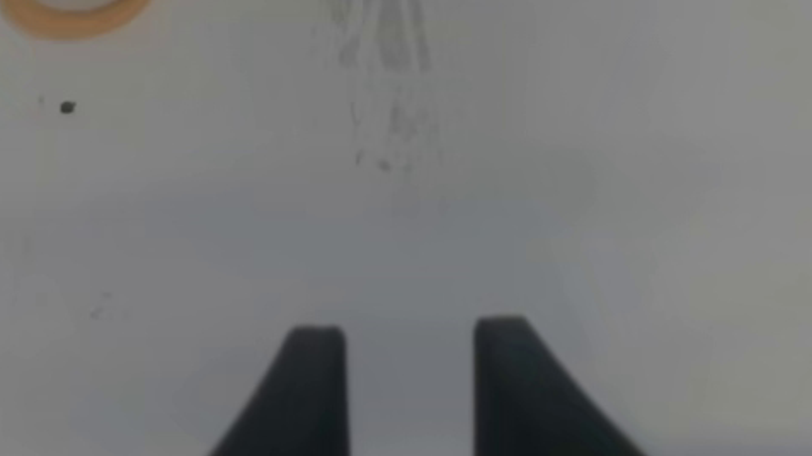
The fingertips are 22.8 cm off the table.
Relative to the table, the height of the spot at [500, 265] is 0.0 cm.
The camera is 34.0 cm above the table.
